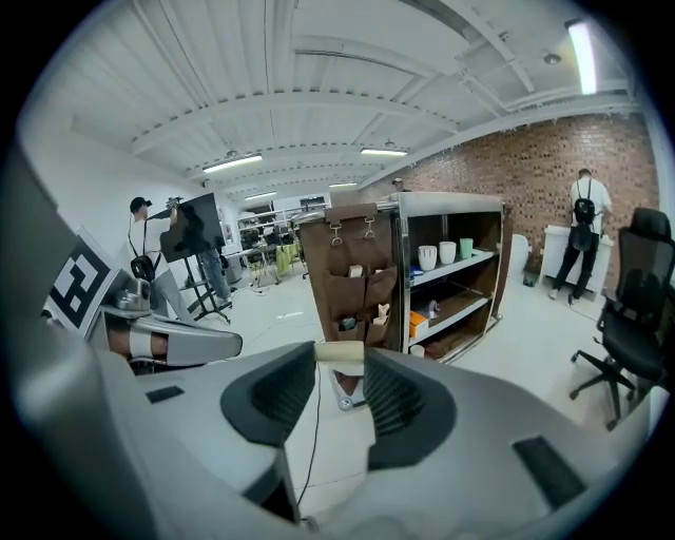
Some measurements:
The spot at pixel (449, 167) is at a depth of 8.6 feet.
Looking through the camera, the spot at pixel (248, 338) is about 5.2 feet away.
The actual distance between the spot at pixel (312, 219) and the spot at pixel (418, 235) is close to 2.7 feet.
In camera coordinates, the spot at pixel (413, 270) has a depth of 2.0 feet.
